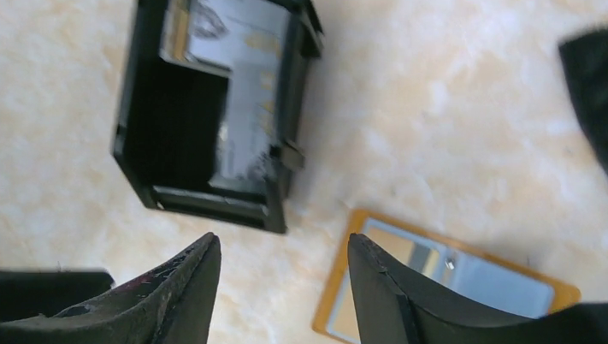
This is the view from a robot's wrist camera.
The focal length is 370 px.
Is the point at x=575, y=295 or is the point at x=126, y=243 the farther one from the camera? Use a full sentence.
From the camera's viewpoint, the farther of the point at x=575, y=295 and the point at x=126, y=243 is the point at x=126, y=243.
Distance of the point at x=389, y=117 from the lens, in mm? Tell me briefly.
The point at x=389, y=117 is at a depth of 290 millimeters.
In this photo, does the point at x=56, y=108 lie less than 800 millimeters from the point the shot was taken from? (yes/no)
yes
